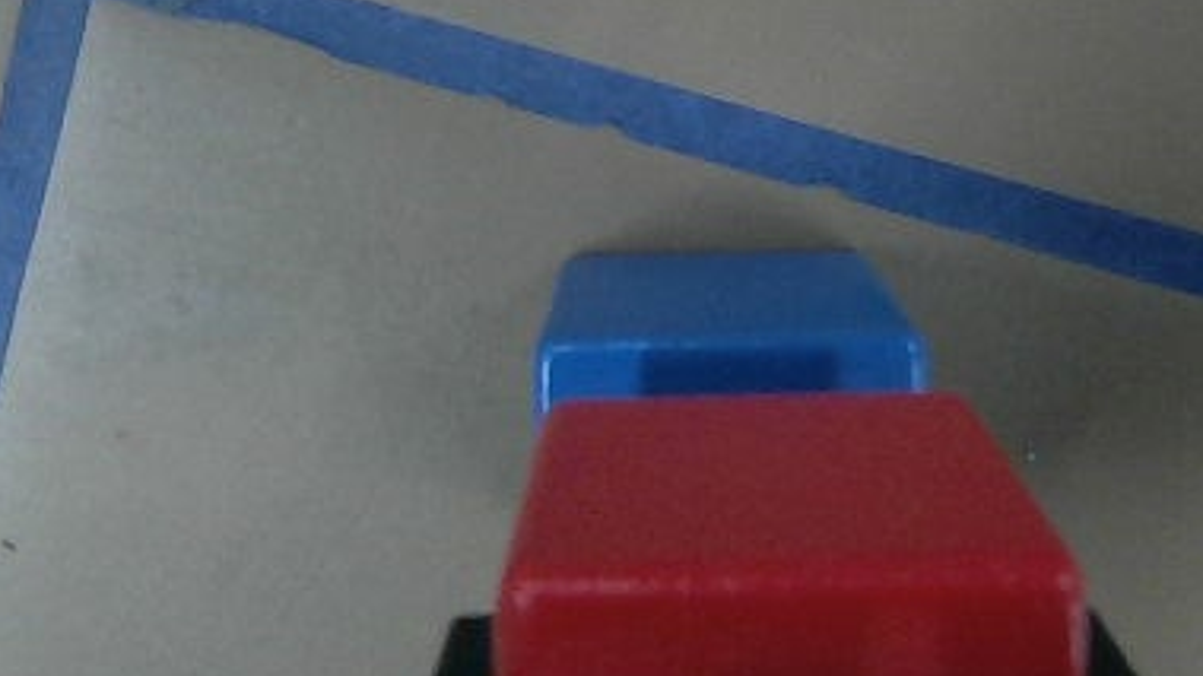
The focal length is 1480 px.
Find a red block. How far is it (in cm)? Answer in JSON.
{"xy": [791, 626], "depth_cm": 12.2}
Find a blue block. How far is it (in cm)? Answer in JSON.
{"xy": [642, 325], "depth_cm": 19.3}
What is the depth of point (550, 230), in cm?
23.2
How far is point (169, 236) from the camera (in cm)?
23.1
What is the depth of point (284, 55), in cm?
22.7
